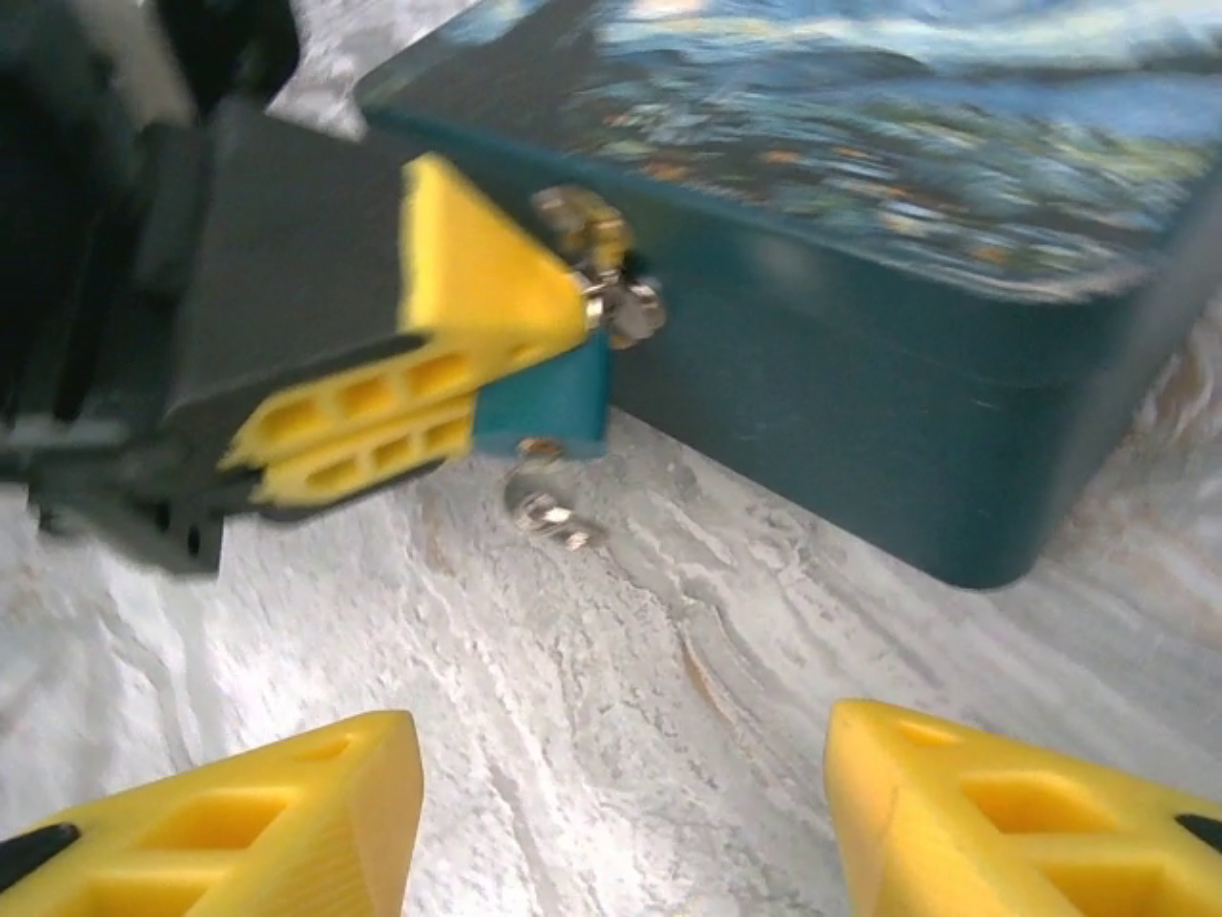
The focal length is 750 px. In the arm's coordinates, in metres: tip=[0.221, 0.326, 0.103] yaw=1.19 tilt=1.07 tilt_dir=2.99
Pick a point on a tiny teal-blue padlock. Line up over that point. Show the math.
Tiny teal-blue padlock: pixel (548, 398)
Spot straight below the gripper: (776, 818)
Gap right in the picture ≈ -0.014 m
Gap up in the picture ≈ 0.059 m
Picture right, in the arm's axes = (cos(yaw), sin(yaw)) = (cos(1.19), sin(1.19)) = (0.372, 0.928)
Picture up, in the arm's axes = (-sin(yaw), cos(yaw)) = (-0.928, 0.372)
Move = gap right · picture right + gap up · picture up = -0.014 · (0.372, 0.928) + 0.059 · (-0.928, 0.372) = (-0.060, 0.009) m
Target = tip + move = (0.221, 0.326) + (-0.060, 0.009) = (0.161, 0.335) m
Length of the move = √((-0.060)² + 0.009²) = 0.061 m
Lined up to begin with (within 0.02 m)? 0.061 ≥ 0.02, so no
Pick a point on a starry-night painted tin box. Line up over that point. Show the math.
Starry-night painted tin box: pixel (860, 383)
Spot straight below the gripper: (776, 818)
Gap right in the picture ≈ 0.037 m
Gap up in the picture ≈ 0.057 m
Picture right, in the arm's axes = (cos(yaw), sin(yaw)) = (cos(1.19), sin(1.19)) = (0.372, 0.928)
Picture up, in the arm's axes = (-sin(yaw), cos(yaw)) = (-0.928, 0.372)
Move = gap right · picture right + gap up · picture up = 0.037 · (0.372, 0.928) + 0.057 · (-0.928, 0.372) = (-0.039, 0.056) m
Target = tip + move = (0.221, 0.326) + (-0.039, 0.056) = (0.182, 0.382) m
Length of the move = √((-0.039)² + 0.056²) = 0.068 m
Lined up to begin with (within 0.02 m)? 0.068 ≥ 0.02, so no
